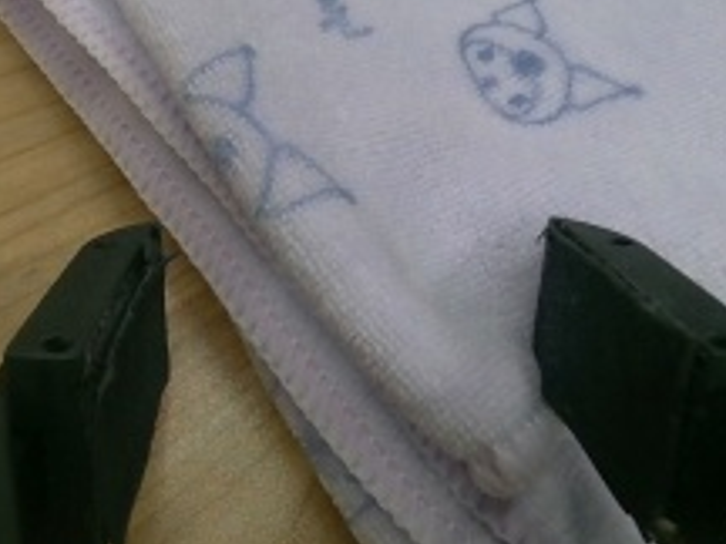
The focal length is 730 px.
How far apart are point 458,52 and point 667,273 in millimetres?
57

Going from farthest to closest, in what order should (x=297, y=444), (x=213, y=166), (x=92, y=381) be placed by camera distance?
(x=297, y=444) > (x=213, y=166) > (x=92, y=381)

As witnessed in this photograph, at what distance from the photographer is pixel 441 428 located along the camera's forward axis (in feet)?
0.254

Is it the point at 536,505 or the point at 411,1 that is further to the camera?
the point at 411,1

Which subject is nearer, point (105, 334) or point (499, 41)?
point (105, 334)

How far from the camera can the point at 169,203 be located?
3.71 inches

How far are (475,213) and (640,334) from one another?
0.027 meters

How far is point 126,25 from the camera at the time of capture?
106 millimetres

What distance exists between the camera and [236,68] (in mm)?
100

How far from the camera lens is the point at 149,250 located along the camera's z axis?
9.0 centimetres

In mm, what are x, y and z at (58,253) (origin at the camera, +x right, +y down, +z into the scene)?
(-51, -3, 116)

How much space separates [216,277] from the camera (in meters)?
0.091

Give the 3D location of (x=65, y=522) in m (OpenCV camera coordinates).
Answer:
(-0.028, 0.024, 0.067)

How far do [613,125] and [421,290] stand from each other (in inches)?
2.21

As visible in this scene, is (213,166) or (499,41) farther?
(499,41)

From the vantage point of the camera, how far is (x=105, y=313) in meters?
0.073

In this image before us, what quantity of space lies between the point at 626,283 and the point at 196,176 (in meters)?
0.052

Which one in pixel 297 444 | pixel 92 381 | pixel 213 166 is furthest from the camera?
pixel 297 444

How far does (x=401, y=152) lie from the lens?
0.350 feet

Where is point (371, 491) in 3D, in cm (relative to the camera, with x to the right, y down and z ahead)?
(0.1, 2.4, 8.2)

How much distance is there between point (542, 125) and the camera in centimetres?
11.8

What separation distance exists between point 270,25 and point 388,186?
0.031 metres

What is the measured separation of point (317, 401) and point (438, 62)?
62mm
